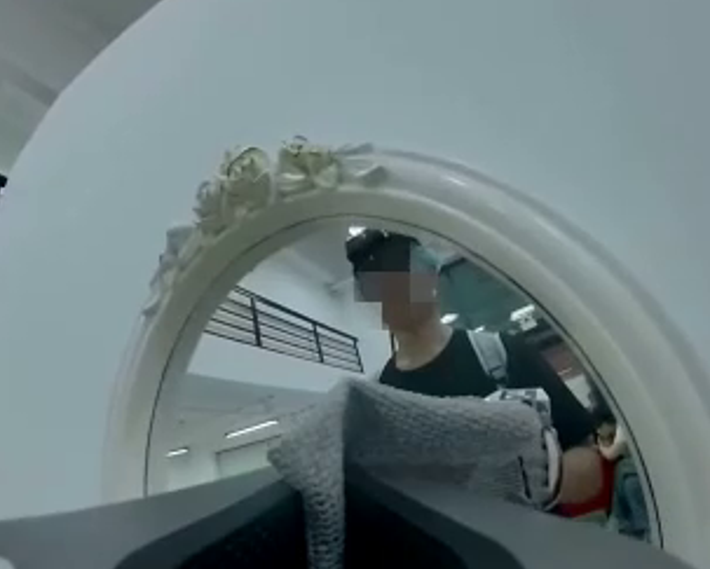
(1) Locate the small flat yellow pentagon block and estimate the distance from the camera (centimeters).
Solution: No small flat yellow pentagon block in view.
(2) Distance from camera to point column 495, row 188: does it exceed 10 cm? Reply YES or NO.
Solution: YES.
(3) Would you say the grey cloth seen at column 359, row 453 sits under 20 cm away from the camera? Reply YES or NO.
Solution: YES.
